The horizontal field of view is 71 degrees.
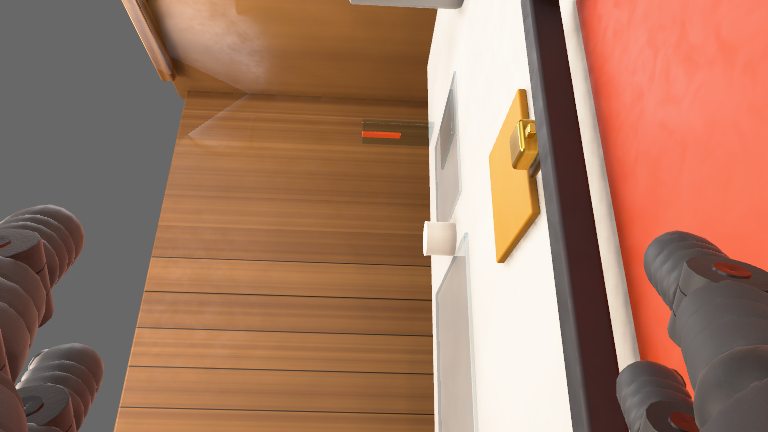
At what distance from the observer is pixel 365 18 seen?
2047 millimetres

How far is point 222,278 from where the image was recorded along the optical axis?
2.09 m

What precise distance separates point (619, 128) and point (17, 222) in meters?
0.41

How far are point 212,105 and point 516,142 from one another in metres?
2.10

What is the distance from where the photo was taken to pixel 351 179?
2308 millimetres

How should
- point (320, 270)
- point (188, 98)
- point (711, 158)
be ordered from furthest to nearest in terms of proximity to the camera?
1. point (188, 98)
2. point (320, 270)
3. point (711, 158)

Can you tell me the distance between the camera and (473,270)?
98.4cm

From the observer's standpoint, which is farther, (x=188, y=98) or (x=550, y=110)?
(x=188, y=98)

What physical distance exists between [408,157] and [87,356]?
2263 mm

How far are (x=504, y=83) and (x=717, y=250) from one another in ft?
2.40

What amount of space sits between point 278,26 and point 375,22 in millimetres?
380

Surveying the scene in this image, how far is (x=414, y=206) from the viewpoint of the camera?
2268 mm

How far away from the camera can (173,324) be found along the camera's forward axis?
79.13 inches

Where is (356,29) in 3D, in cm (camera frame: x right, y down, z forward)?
(-10.8, -73.0, 209.9)

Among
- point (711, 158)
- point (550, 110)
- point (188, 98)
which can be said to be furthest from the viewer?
point (188, 98)

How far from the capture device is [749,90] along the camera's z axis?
277 mm

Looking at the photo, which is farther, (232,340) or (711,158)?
(232,340)

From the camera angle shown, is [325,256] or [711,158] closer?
[711,158]

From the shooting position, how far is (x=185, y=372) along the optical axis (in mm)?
1940

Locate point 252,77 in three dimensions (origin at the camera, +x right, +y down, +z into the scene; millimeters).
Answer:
(-581, -612, 2371)

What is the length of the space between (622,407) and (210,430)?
1.98 metres

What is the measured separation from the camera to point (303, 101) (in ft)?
8.10

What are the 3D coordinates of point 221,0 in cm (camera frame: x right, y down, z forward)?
(-60.0, -79.5, 198.0)
